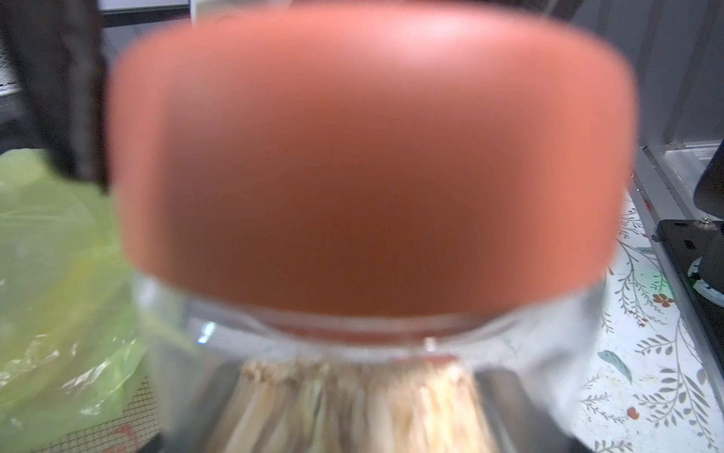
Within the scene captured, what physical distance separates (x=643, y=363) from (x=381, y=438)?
31.9cm

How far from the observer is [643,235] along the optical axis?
32.9 cm

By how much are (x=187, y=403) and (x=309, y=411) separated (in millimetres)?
31

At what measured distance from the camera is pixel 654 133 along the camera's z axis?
1.459ft

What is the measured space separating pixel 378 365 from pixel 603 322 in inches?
12.98

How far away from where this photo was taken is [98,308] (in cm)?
14.8

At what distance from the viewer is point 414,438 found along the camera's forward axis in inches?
2.49

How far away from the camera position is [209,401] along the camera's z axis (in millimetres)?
57

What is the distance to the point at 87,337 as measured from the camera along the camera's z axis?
13.9 centimetres

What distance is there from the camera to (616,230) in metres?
0.344

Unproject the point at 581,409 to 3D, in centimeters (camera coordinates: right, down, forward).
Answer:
(18.9, 14.8, 21.7)

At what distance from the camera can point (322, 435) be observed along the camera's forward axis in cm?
6.1

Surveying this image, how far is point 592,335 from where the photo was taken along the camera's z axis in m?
0.258

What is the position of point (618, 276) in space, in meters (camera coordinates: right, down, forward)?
(0.302, 0.055, 0.297)

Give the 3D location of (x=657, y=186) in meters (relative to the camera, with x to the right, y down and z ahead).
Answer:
(0.451, -0.056, 0.385)

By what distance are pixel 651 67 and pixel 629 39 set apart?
5.9 cm

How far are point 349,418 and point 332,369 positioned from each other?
1.0 cm
